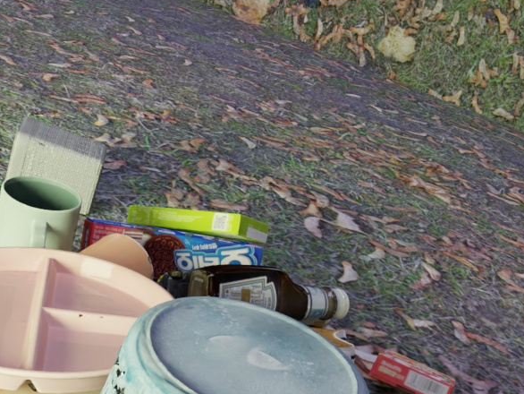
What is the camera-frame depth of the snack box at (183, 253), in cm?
94.7
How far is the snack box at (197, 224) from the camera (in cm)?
101.1
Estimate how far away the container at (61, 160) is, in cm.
106.6
